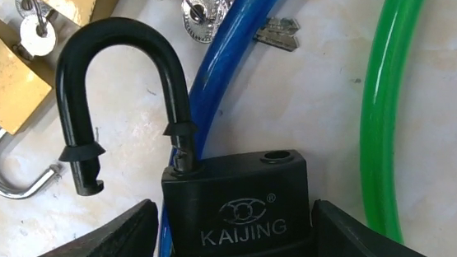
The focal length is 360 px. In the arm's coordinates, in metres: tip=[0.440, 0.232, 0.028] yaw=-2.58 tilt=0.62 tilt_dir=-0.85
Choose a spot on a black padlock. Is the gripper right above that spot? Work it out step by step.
Black padlock: at (237, 203)
Going straight down, the gripper lands at: (236, 207)
Gap right in the picture ≈ 0.002 m
Gap up in the picture ≈ 0.011 m
Picture right, in the arm's axes = (cos(yaw), sin(yaw)) = (cos(-2.58), sin(-2.58)) = (-0.846, -0.533)
Picture up, in the arm's axes = (-sin(yaw), cos(yaw)) = (0.533, -0.846)
Move = gap right × picture right + gap up × picture up = 0.002 × (-0.846, -0.533) + 0.011 × (0.533, -0.846) = (0.004, -0.010) m
Target = tip + move = (0.440, 0.232) + (0.004, -0.010) = (0.444, 0.222) m
Distance to move = √(0.004² + (-0.010)²) = 0.011 m
Lined up (within 0.02 m)? 0.011 < 0.02, so yes
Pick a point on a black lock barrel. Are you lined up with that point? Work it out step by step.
Black lock barrel: at (114, 31)
Going straight down, the gripper lands at: (236, 207)
Gap right in the picture ≈ -0.032 m
Gap up in the picture ≈ 0.067 m
Picture right, in the arm's axes = (cos(yaw), sin(yaw)) = (cos(-2.58), sin(-2.58)) = (-0.846, -0.533)
Picture up, in the arm's axes = (-sin(yaw), cos(yaw)) = (0.533, -0.846)
Move = gap right × picture right + gap up × picture up = -0.032 × (-0.846, -0.533) + 0.067 × (0.533, -0.846) = (0.063, -0.040) m
Target = tip + move = (0.440, 0.232) + (0.063, -0.040) = (0.503, 0.192) m
Distance to move = √(0.063² + (-0.040)²) = 0.075 m
Lined up (within 0.02 m)? 0.075 ≥ 0.02, so no
